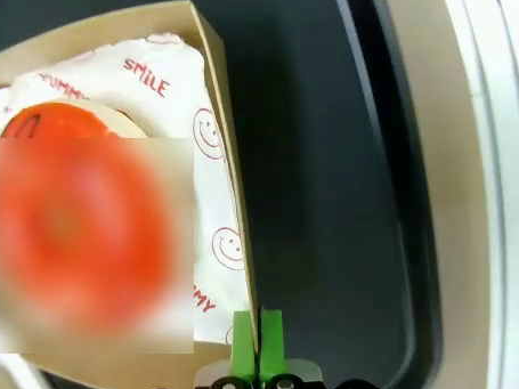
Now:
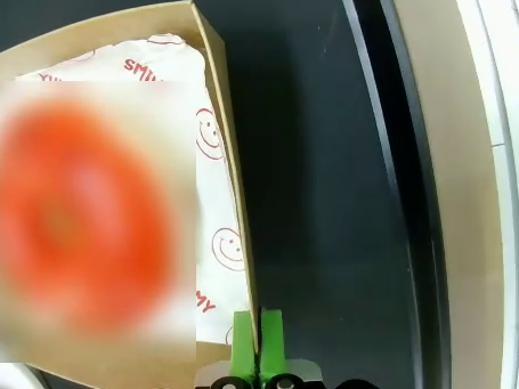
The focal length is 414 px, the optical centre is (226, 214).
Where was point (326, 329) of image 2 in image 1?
[319, 277]
